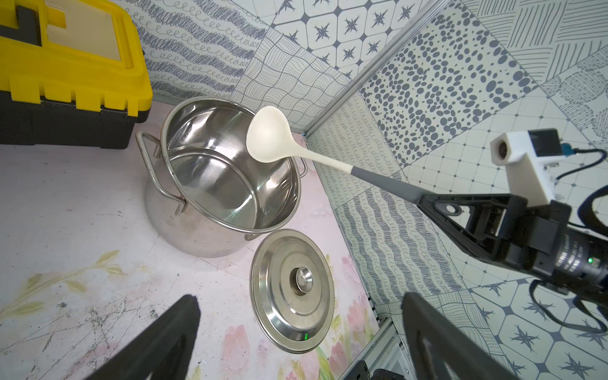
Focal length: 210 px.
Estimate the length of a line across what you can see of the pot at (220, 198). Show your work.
Real span ≈ 22.6 cm
Edges: (172, 109), (257, 236)
Apparent span = √((257 - 172)² + (236 - 109)²) = 153 px
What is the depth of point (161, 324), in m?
0.075
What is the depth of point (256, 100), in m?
0.691
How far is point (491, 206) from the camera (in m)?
0.224
